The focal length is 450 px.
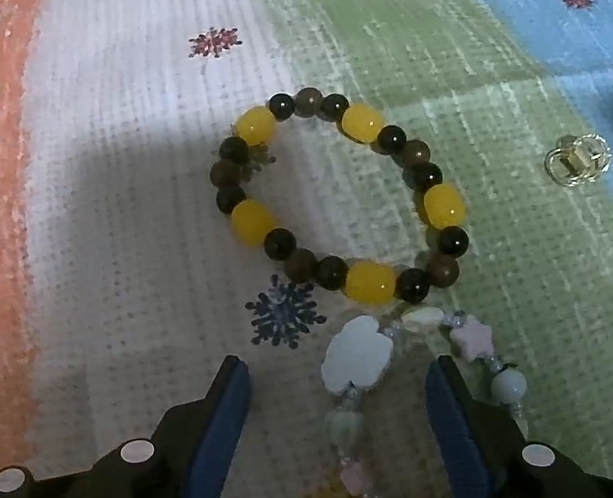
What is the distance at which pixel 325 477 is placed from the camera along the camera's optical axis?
11.2cm

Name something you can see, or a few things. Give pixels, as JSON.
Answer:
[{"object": "pastel bracelet", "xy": [406, 421]}, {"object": "gold ring", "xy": [578, 159]}, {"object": "bead bracelet", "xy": [340, 205]}]

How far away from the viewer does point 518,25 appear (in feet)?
0.58

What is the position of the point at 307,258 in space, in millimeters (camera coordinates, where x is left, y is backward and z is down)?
(0, -132, 3)

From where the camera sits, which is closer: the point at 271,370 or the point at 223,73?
the point at 271,370

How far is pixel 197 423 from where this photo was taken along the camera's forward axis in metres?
0.09

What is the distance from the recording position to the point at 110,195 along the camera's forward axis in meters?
0.15

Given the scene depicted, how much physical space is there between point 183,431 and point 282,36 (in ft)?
0.51

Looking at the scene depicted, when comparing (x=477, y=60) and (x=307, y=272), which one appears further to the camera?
(x=477, y=60)

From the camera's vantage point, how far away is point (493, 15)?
0.587 ft

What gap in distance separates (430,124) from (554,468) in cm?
12.3

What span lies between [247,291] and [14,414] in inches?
3.60

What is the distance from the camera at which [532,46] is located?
6.74 inches

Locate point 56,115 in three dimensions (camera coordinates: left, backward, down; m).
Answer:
(0.107, -0.164, -0.057)

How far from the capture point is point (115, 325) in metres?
0.13

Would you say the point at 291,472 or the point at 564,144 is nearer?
the point at 291,472

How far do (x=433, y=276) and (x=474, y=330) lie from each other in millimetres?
20

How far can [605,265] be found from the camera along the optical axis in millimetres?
132
